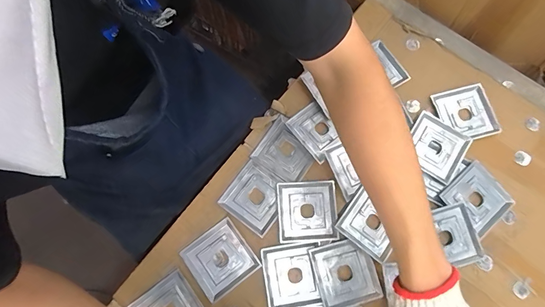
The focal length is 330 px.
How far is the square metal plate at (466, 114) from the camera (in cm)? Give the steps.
Endpoints: (454, 88), (476, 139)
Real span ≈ 9.3 cm
Apparent span = √((476 - 454)² + (139 - 88)²) = 56 px
Depth = focal length × real span / apparent span = 330 × 9.3 / 56 = 54.8 cm
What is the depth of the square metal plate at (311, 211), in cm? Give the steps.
Endpoints: (307, 181), (307, 241)
Real span ≈ 9.3 cm
Apparent span = 241 - 181 = 60 px
Depth = focal length × real span / apparent span = 330 × 9.3 / 60 = 51.2 cm
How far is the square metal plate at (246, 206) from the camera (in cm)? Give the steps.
Endpoints: (230, 183), (276, 219)
Real span ≈ 9.2 cm
Apparent span = √((276 - 230)² + (219 - 183)²) = 58 px
Depth = focal length × real span / apparent span = 330 × 9.2 / 58 = 52.3 cm
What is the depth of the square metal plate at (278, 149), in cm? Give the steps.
Endpoints: (262, 136), (307, 170)
Real span ≈ 9.2 cm
Apparent span = √((307 - 262)² + (170 - 136)²) = 56 px
Depth = focal length × real span / apparent span = 330 × 9.2 / 56 = 54.2 cm
